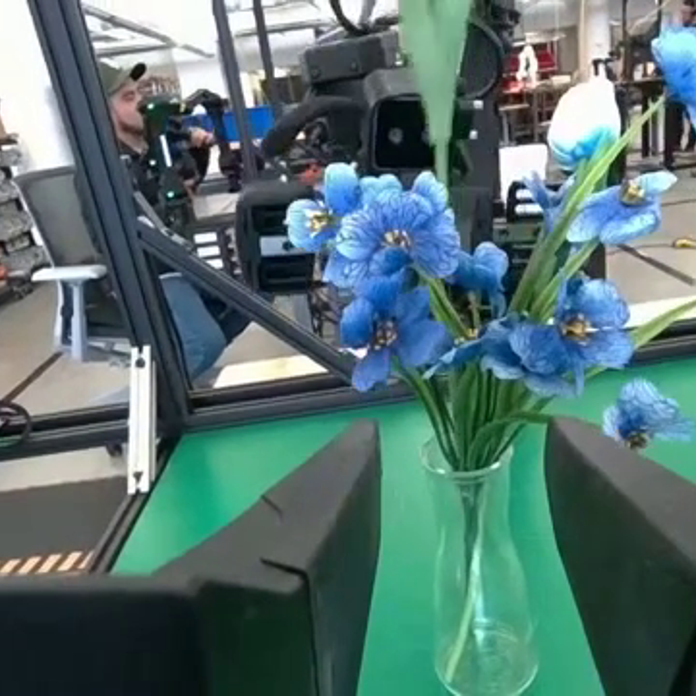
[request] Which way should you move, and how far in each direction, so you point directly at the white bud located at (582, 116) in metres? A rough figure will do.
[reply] right: 0.08 meters / up: 0.05 meters
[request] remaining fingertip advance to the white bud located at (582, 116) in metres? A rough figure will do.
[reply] approx. 0.22 meters
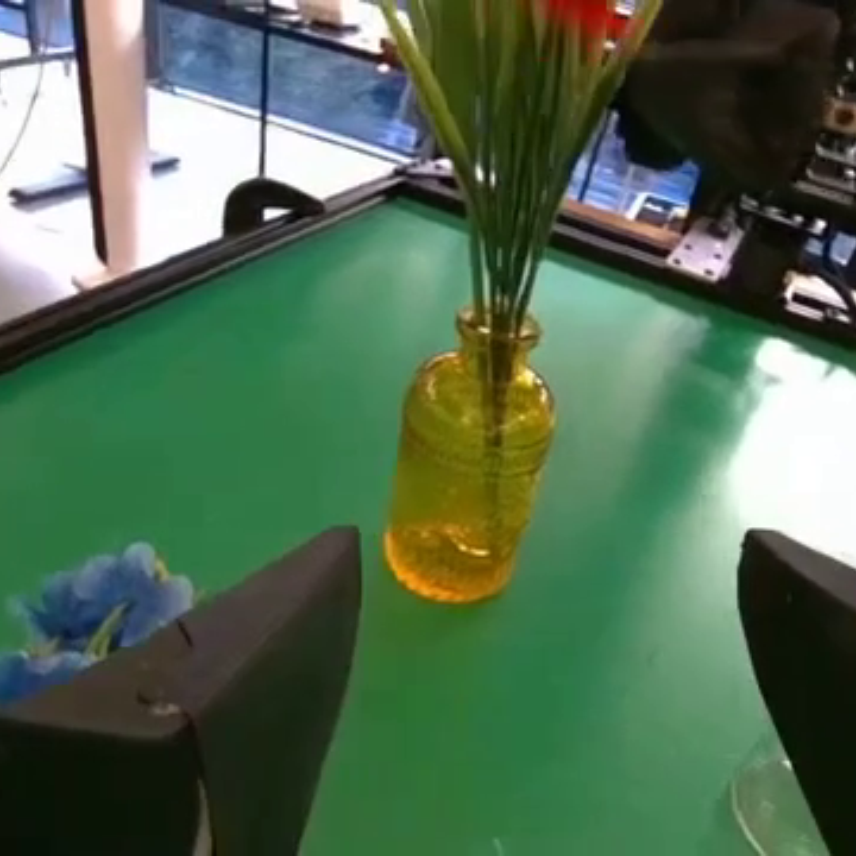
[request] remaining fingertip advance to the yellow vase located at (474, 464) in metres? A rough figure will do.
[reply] approx. 0.20 meters
